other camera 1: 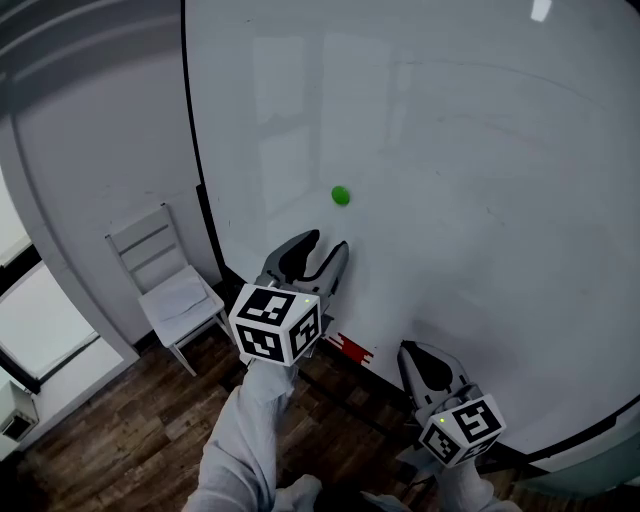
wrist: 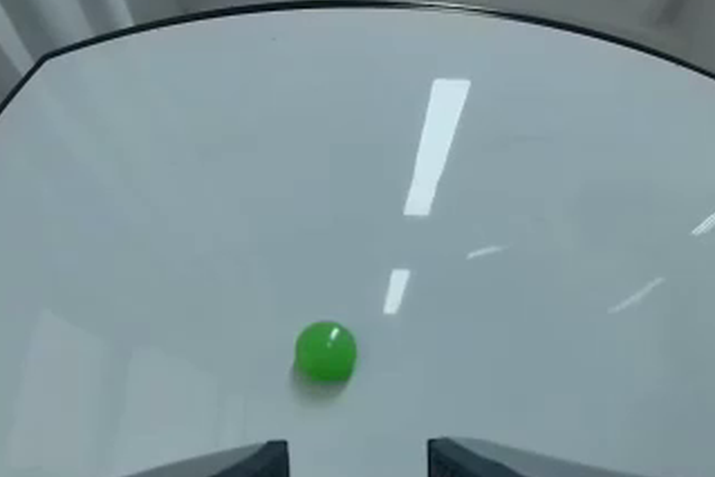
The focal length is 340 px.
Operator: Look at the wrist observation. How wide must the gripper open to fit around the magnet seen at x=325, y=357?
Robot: 2.9 cm
